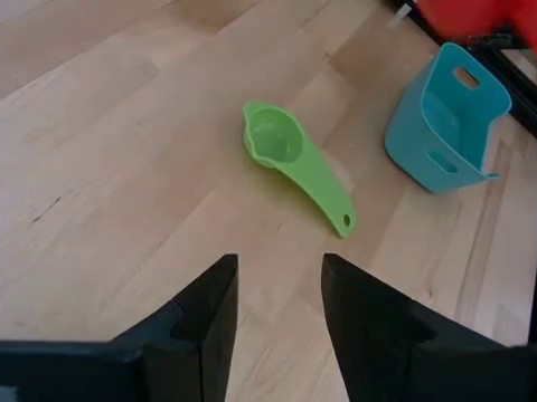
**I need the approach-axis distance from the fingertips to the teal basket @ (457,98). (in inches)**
Close to 13.7 in.

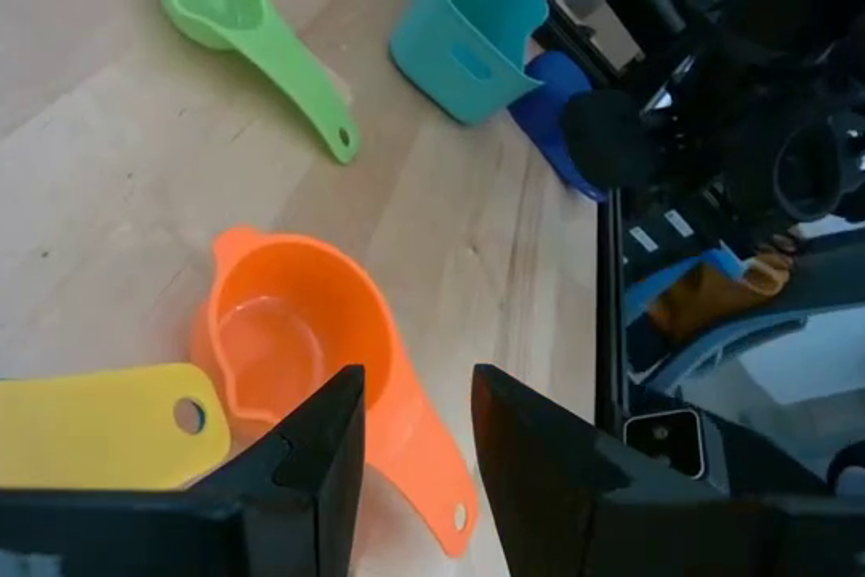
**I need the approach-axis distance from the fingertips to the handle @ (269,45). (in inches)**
Close to 7.3 in.

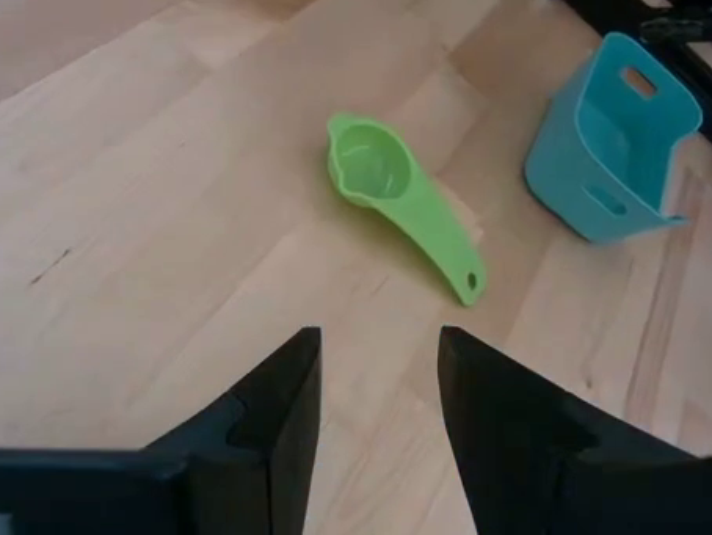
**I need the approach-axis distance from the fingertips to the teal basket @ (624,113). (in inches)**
Close to 13.8 in.

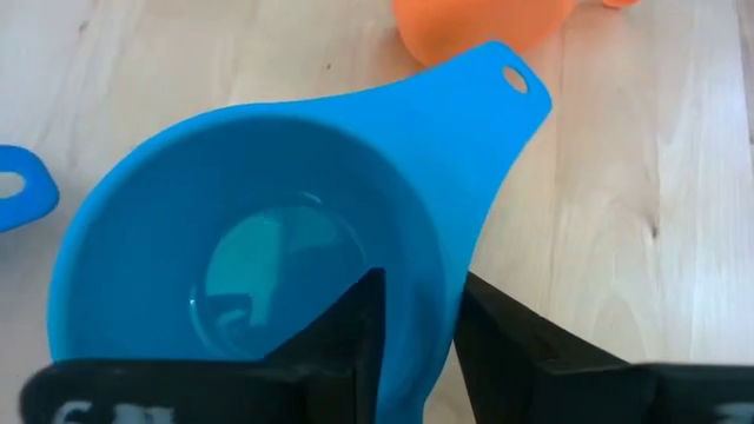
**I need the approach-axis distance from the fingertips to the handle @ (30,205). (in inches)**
Close to 0.6 in.

